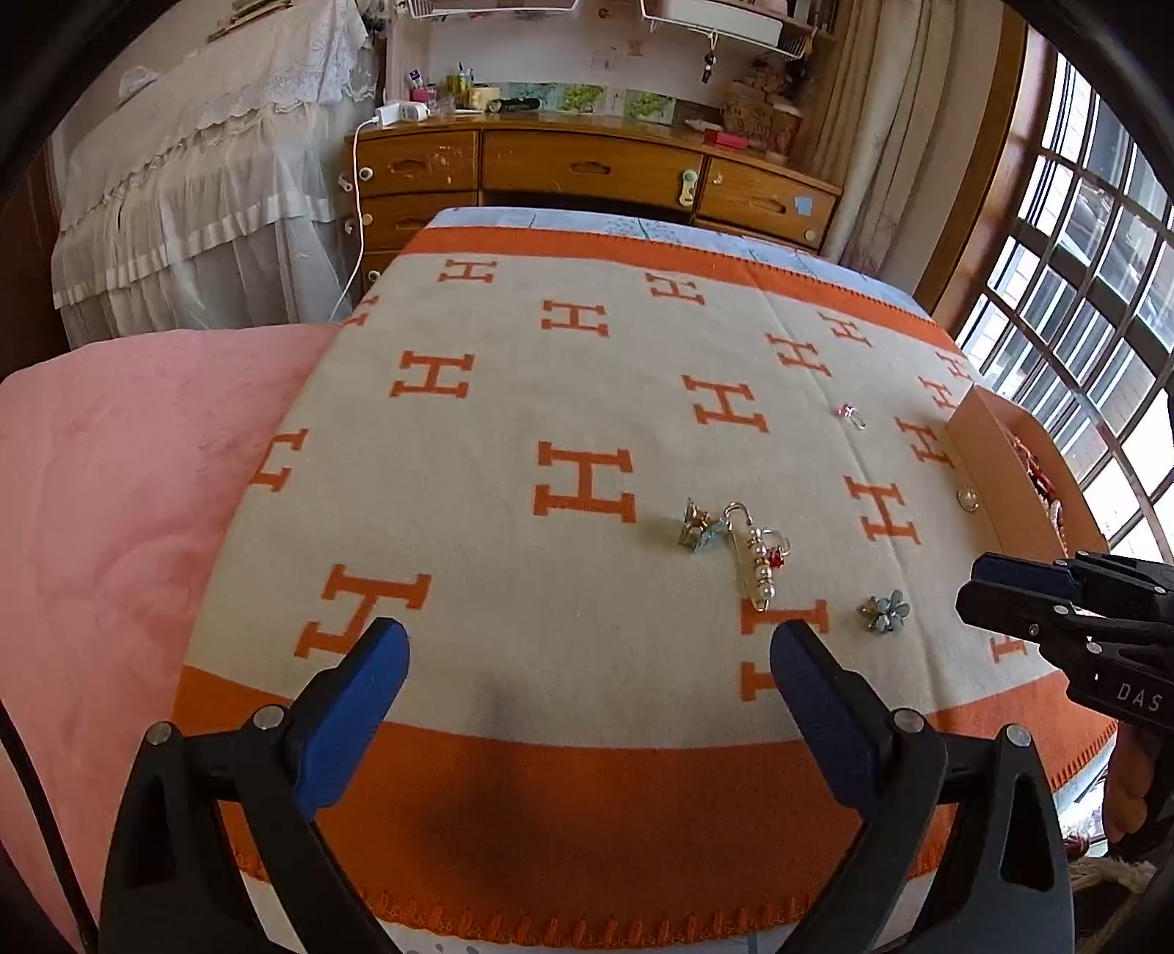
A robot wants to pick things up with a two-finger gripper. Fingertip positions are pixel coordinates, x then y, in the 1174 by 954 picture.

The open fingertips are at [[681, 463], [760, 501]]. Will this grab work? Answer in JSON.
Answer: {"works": false, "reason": "misses"}

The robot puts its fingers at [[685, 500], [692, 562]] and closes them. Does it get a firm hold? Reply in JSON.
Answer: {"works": true}

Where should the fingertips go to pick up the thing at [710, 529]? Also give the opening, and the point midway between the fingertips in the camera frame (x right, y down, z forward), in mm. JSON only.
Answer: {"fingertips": [[692, 478], [701, 591]], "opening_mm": 60, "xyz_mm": [50, 14, 195]}

